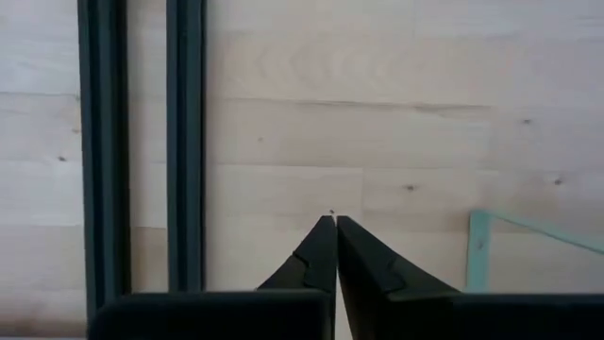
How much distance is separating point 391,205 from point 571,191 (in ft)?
0.455

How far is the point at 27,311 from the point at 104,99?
17.1cm

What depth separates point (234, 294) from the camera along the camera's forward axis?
0.037 m

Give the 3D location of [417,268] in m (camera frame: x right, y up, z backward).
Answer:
(0.025, -0.021, -0.068)

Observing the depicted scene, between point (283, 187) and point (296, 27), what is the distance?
0.115 meters

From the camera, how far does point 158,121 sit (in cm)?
22.1

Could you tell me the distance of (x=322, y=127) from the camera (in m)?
0.223

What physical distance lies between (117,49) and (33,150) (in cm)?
9.7

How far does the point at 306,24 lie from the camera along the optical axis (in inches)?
8.58

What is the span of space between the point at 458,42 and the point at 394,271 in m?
0.216

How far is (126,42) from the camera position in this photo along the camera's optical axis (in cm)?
21.8

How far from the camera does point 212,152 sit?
22.3 cm

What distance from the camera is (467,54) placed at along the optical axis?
222mm

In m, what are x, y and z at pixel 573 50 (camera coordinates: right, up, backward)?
(0.199, 0.091, -0.224)

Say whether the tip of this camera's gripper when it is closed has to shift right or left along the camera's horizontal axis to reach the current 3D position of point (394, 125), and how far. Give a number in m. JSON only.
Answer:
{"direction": "right", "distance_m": 0.056}

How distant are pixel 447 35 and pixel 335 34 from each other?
8.2 centimetres

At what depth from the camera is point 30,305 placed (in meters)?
0.228

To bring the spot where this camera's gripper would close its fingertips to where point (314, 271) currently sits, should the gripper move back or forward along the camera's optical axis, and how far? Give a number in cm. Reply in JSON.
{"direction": "back", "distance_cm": 4.3}

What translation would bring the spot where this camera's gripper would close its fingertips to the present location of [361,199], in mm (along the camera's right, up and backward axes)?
(32, -1, -117)

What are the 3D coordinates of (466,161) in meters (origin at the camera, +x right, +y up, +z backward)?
(0.121, 0.008, -0.226)

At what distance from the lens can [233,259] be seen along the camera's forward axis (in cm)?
22.6

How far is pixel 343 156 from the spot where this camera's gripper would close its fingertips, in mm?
120
